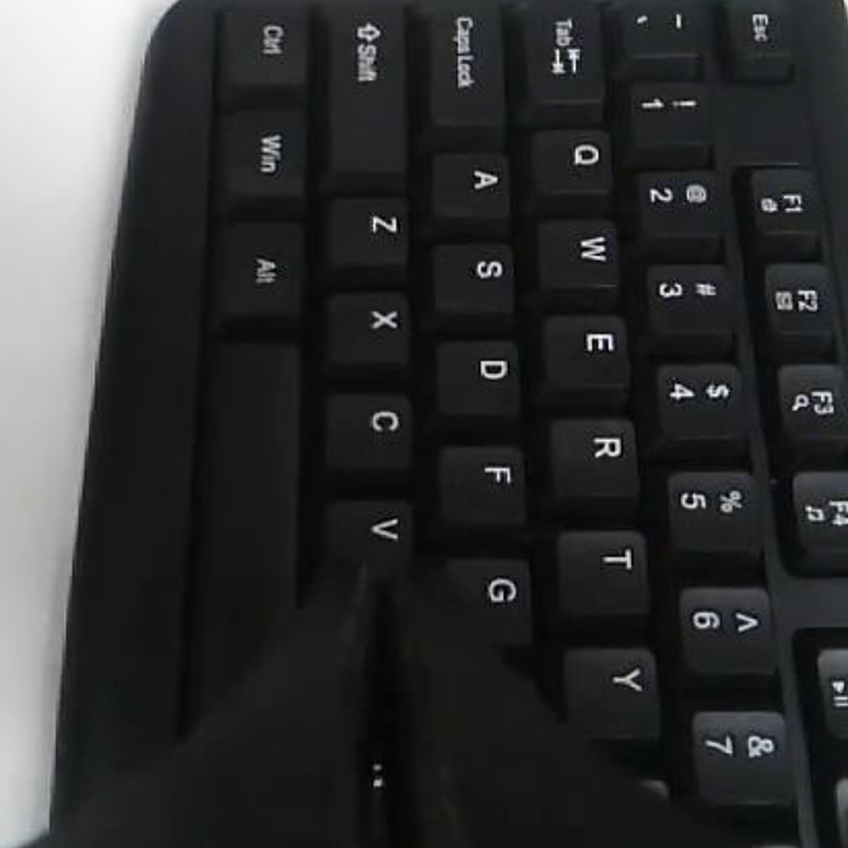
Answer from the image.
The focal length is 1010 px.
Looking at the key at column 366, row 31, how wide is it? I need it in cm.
Something like 1.4 centimeters.
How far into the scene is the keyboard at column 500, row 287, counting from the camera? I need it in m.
About 0.181 meters from the camera.
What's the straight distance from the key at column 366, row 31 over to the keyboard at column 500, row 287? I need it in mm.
Just about 59 millimeters.
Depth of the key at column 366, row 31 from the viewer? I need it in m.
It's roughly 0.198 meters from the lens.
